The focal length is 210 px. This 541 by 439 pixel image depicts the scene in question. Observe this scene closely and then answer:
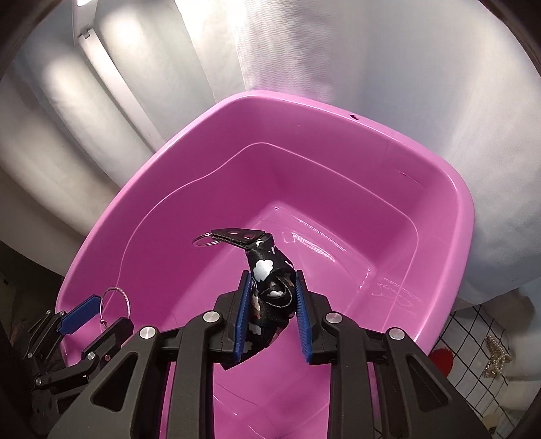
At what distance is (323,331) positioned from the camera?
0.238 feet

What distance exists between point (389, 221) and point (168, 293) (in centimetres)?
29.7

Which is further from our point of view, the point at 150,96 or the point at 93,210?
the point at 93,210

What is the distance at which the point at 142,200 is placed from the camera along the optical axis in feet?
0.586

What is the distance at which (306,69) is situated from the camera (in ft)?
0.422

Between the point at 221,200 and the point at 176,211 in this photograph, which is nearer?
the point at 176,211

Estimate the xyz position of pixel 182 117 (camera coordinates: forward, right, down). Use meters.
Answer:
(0.338, -0.175, -0.221)

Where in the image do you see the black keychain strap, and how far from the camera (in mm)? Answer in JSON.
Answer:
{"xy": [267, 269], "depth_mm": 101}

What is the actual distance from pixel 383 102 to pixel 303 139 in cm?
9.7

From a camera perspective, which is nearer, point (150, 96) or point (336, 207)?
point (336, 207)

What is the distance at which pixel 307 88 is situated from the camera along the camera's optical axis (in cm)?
14.9

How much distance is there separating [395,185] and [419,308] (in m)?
0.105

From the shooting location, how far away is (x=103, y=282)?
17.5 centimetres

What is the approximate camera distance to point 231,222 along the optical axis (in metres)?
0.295

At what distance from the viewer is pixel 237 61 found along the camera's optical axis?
0.764 ft

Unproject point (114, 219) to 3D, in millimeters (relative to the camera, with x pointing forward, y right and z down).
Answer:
(162, -154, -11)

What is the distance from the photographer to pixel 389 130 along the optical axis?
12.6 centimetres

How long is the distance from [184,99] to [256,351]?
410 mm
